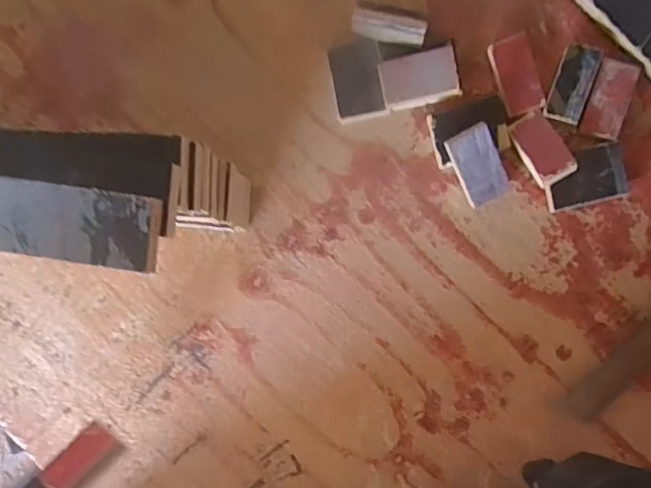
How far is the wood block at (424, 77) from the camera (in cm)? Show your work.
Edges: (381, 89), (457, 68)
True size ≈ 7.0 cm
Size in pixels = √((457 − 381)² + (89 − 68)²) = 79 px
Focal length ≈ 520 px
Distance = focal length × true size / size in pixels = 520 × 7.0 / 79 = 46.1 cm
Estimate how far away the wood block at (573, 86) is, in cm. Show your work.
Edges: (587, 46), (558, 122)
True size ≈ 6.9 cm
Size in pixels = √((587 − 558)² + (122 − 46)²) = 81 px
Distance = focal length × true size / size in pixels = 520 × 6.9 / 81 = 44.3 cm
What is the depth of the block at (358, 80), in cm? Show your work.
Edges: (351, 40), (365, 118)
True size ≈ 7.0 cm
Size in pixels = √((365 − 351)² + (118 − 40)²) = 79 px
Distance = focal length × true size / size in pixels = 520 × 7.0 / 79 = 46.1 cm
